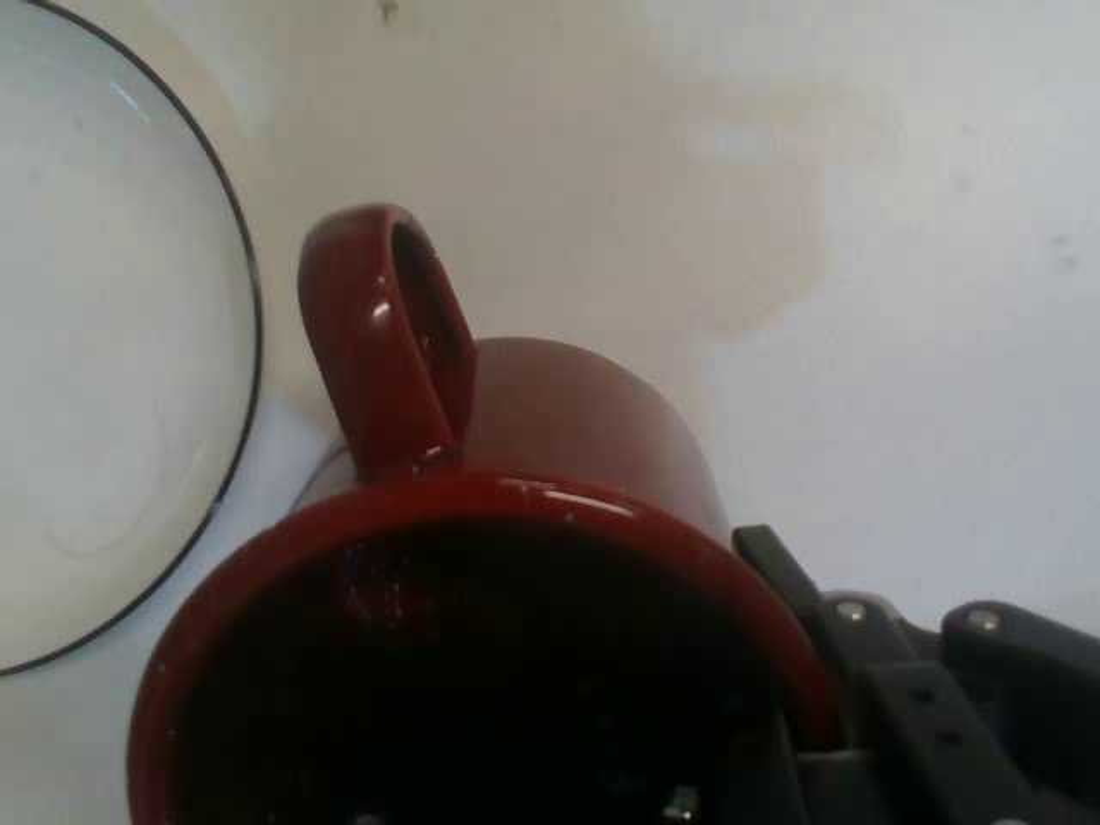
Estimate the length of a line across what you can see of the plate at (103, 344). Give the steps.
Physical span ≈ 15.5 cm
Edge pixels: (132, 54), (132, 611)
Apparent span = 611 - 54 = 557 px
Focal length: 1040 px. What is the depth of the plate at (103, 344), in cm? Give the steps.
Depth = focal length * physical span / apparent span = 1040 * 15.5 / 557 = 28.9 cm
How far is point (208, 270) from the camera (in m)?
0.293
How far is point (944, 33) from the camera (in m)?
0.281
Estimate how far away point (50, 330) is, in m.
0.298
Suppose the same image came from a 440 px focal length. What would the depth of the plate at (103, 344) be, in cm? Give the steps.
Depth = focal length * physical span / apparent span = 440 * 15.5 / 557 = 12.2 cm
